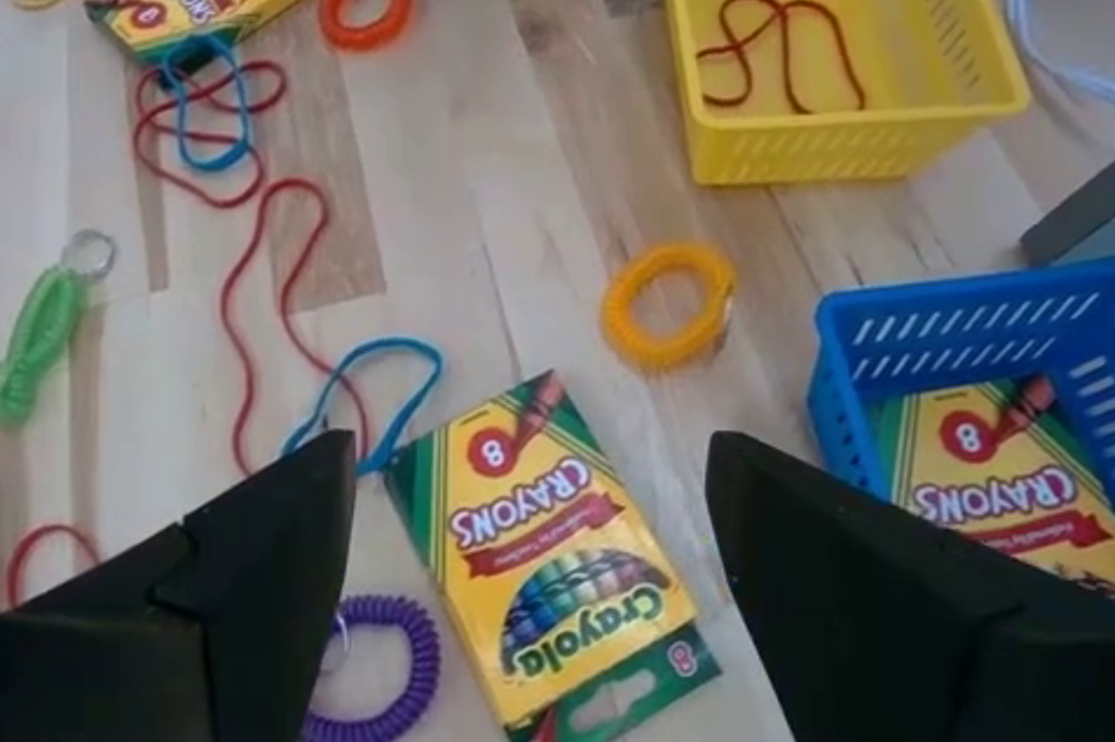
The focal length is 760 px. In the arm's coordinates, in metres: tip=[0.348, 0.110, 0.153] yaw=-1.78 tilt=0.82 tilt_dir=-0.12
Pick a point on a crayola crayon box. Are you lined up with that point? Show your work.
Crayola crayon box: pixel (565, 595)
Spot straight below the gripper: (536, 596)
Offset right in the picture ≈ 0.009 m
Offset up in the picture ≈ 0.000 m
Picture right, in the arm's axes = (cos(yaw), sin(yaw)) = (cos(-1.78), sin(-1.78)) = (-0.208, -0.978)
Picture up, in the arm's axes = (-sin(yaw), cos(yaw)) = (0.978, -0.208)
Move = offset right * picture right + offset up * picture up = 0.009 * (-0.208, -0.978) + 0.000 * (0.978, -0.208) = (-0.002, -0.009) m
New position = tip + move = (0.348, 0.110) + (-0.002, -0.009) = (0.346, 0.101) m
Length of the move = sqrt((-0.002)^2 + (-0.009)^2) = 0.009 m
Lined up (within 0.02 m)? 0.009 < 0.02, so yes
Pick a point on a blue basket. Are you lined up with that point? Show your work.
Blue basket: pixel (1092, 324)
Spot straight below the gripper: (536, 596)
Offset right in the picture ≈ 0.184 m
Offset up in the picture ≈ 0.079 m
Picture right, in the arm's axes = (cos(yaw), sin(yaw)) = (cos(-1.78), sin(-1.78)) = (-0.208, -0.978)
Picture up, in the arm's axes = (-sin(yaw), cos(yaw)) = (0.978, -0.208)
Move = offset right * picture right + offset up * picture up = 0.184 * (-0.208, -0.978) + 0.079 * (0.978, -0.208) = (0.039, -0.196) m
New position = tip + move = (0.348, 0.110) + (0.039, -0.196) = (0.387, -0.086) m
Length of the move = sqrt(0.039^2 + (-0.196)^2) = 0.200 m
Lined up (within 0.02 m)? 0.200 >= 0.02, so no
